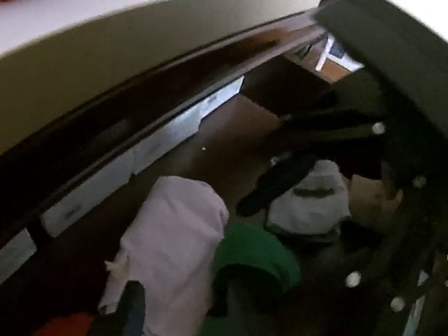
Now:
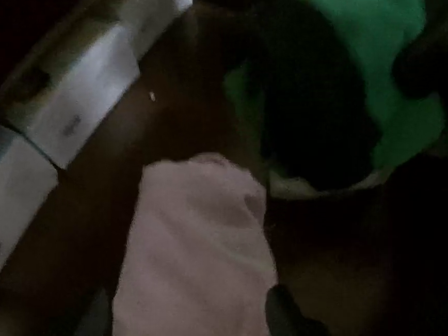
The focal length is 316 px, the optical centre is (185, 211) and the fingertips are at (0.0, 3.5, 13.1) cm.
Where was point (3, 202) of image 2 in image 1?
[97, 183]
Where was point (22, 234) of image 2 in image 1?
[90, 208]
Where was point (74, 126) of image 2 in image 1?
[155, 149]
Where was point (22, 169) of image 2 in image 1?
[119, 167]
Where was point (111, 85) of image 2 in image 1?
[182, 133]
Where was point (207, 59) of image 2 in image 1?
[240, 135]
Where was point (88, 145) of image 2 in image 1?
[156, 162]
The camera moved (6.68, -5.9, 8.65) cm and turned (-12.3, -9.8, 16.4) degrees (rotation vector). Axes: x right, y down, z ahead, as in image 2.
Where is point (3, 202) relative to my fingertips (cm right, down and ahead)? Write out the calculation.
In image 1: (97, 183)
Lens distortion: too large to triangulate
Estimated depth: about 15.8 cm
Right of the camera: about -10.3 cm
Down from the camera: about -0.5 cm
From the fingertips = (right, down, depth) - fingertips = (-10.3, -0.5, 15.8) - (0.0, 3.5, 13.1) = (-10.3, -4.0, 2.7) cm
Would closing now pinch that exact spot? no
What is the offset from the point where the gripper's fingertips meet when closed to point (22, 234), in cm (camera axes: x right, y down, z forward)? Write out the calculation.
In image 1: (90, 208)
Lens distortion: too large to triangulate
Estimated depth: about 19.0 cm
Right of the camera: about -10.8 cm
Down from the camera: about 1.5 cm
From the fingertips = (right, down, depth) - fingertips = (-10.8, 1.5, 19.0) - (0.0, 3.5, 13.1) = (-10.8, -2.0, 5.9) cm
Would closing now pinch that exact spot? no
